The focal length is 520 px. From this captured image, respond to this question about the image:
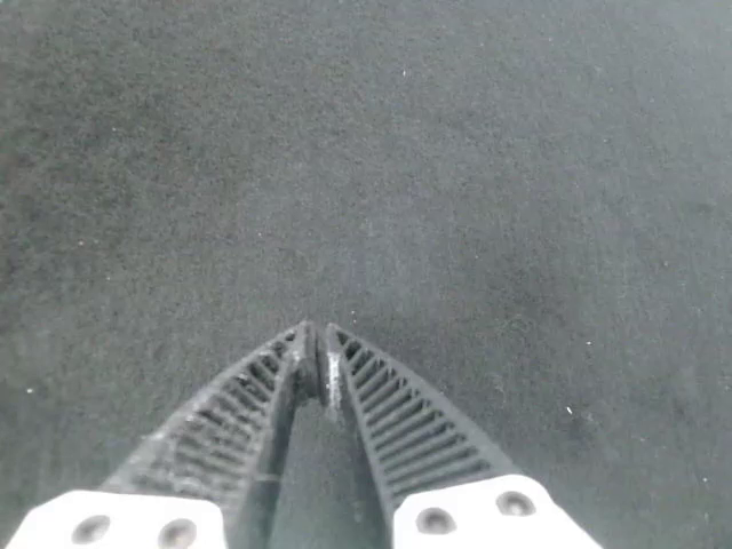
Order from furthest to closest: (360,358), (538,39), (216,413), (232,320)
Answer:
(538,39) > (232,320) > (360,358) > (216,413)

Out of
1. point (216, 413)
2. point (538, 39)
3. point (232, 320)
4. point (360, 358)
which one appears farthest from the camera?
point (538, 39)

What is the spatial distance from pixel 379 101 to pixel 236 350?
0.111 meters

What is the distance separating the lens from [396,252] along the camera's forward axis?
182mm

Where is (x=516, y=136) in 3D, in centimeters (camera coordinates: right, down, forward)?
(6.4, -5.3, 21.4)

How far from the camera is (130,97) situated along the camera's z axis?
178mm

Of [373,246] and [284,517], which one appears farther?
[373,246]

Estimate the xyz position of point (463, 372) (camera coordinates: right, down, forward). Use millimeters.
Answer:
(35, 35, 173)

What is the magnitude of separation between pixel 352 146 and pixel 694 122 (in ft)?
0.554

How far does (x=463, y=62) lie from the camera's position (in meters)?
0.222

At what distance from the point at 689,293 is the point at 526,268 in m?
0.071

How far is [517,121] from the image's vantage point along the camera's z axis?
0.217 meters

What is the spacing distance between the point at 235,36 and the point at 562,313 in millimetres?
160

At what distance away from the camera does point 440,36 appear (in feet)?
0.734

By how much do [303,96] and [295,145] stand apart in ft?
0.072

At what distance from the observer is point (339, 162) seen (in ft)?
0.621

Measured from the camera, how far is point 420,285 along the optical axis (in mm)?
180

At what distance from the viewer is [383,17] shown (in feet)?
0.720

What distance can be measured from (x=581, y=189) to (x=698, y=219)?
5.6cm

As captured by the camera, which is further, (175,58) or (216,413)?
(175,58)

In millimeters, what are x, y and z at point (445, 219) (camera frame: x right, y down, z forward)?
(32, -17, 192)

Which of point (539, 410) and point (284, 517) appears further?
point (539, 410)

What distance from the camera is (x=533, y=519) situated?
0.076m
